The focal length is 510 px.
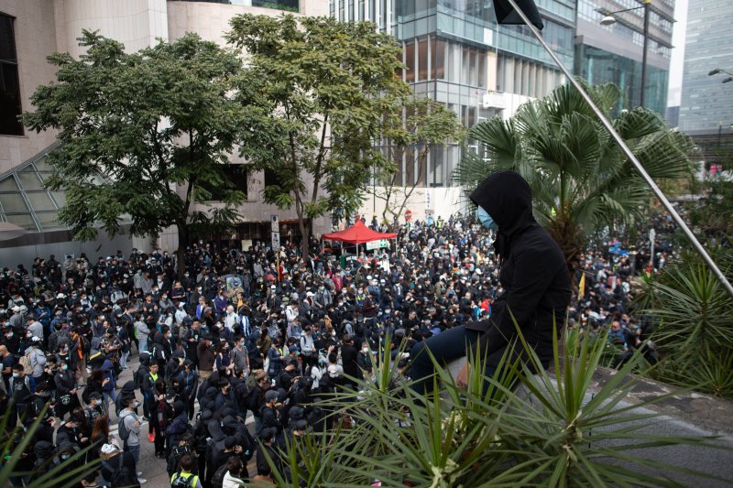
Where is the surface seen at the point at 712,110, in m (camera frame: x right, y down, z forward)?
(29.36, -11.36, 43.03)

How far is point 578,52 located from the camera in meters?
51.5

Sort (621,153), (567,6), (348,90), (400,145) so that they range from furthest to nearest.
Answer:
(567,6), (400,145), (348,90), (621,153)

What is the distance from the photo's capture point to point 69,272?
17891mm

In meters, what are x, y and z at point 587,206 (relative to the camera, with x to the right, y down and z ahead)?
(3.16, -0.54, 7.25)

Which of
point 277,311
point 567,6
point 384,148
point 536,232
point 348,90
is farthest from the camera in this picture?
point 567,6

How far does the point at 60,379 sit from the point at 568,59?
49.3 m

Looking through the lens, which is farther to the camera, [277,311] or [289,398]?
[277,311]

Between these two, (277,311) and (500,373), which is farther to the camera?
(277,311)

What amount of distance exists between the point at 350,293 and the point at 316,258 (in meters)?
7.87

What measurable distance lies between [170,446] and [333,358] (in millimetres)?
2958

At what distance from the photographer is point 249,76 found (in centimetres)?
1798

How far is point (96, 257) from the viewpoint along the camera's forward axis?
25.3m

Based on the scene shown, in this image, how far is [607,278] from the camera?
1991 centimetres

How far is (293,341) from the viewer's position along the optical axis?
10.7 m

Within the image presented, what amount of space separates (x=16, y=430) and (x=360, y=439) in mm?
1464

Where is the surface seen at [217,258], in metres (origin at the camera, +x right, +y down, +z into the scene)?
(-6.65, 0.66, 22.66)

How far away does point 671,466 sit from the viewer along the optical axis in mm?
1597

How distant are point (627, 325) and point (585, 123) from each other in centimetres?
836

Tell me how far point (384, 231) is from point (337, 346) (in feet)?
69.1

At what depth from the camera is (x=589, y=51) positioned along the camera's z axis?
176 feet

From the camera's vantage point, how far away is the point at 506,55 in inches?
1574
